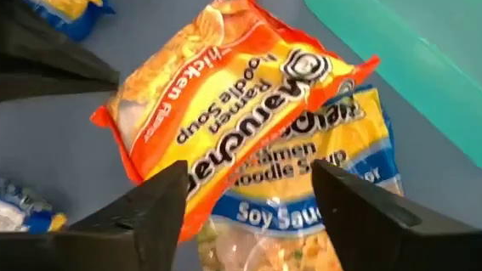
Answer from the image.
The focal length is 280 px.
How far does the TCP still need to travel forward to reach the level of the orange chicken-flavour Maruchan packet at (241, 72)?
~0.042 m

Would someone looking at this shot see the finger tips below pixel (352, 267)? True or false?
false

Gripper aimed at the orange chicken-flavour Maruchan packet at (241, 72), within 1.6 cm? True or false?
false

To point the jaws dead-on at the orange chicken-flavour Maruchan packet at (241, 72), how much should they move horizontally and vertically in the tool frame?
0.006 m left, 0.033 m up

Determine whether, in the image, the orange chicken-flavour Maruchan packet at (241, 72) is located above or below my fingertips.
above

